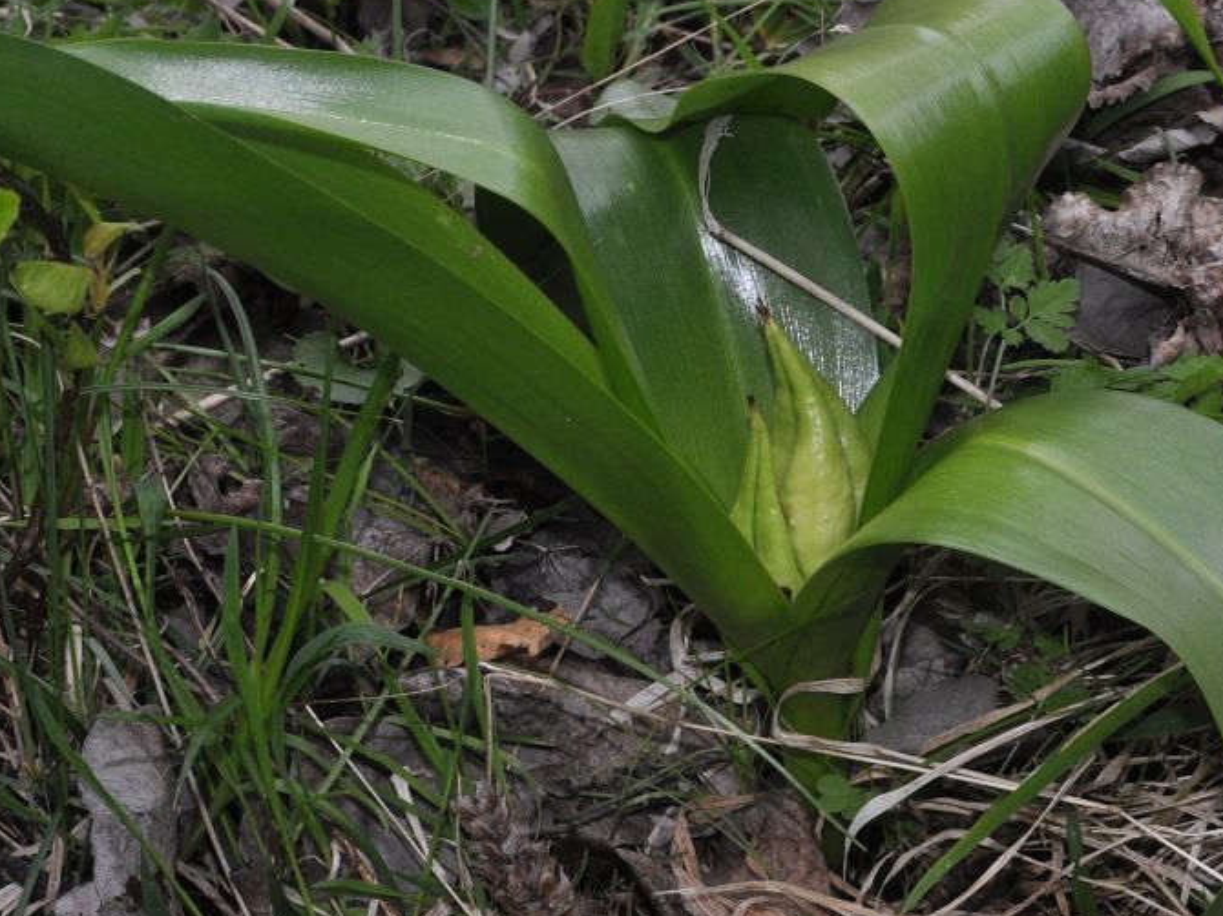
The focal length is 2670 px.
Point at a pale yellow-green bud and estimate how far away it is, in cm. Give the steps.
Position in the image: (807, 457)
Edge pixels: (771, 318), (820, 566)
Apparent span = √((820 - 771)² + (566 - 318)²) = 253 px
True span ≈ 4.4 cm
Depth = focal length × true span / apparent span = 2670 × 4.4 / 253 = 46.4 cm
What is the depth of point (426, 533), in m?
0.504
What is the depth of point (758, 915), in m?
0.463
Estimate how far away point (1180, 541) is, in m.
0.404
